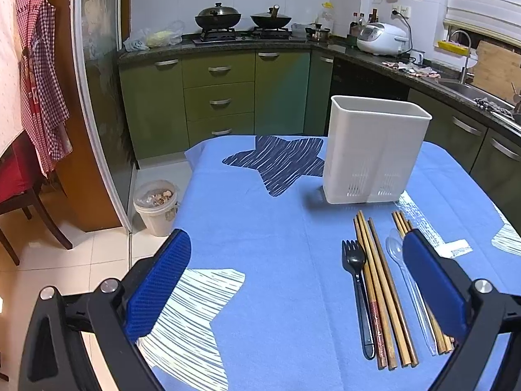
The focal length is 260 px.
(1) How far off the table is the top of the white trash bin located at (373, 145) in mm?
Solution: 158 mm.
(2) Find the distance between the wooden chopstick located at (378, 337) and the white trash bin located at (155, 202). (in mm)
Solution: 1230 mm.
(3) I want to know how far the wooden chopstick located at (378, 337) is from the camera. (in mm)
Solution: 213 mm.
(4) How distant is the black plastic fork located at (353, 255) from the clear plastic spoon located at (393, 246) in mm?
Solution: 70 mm.
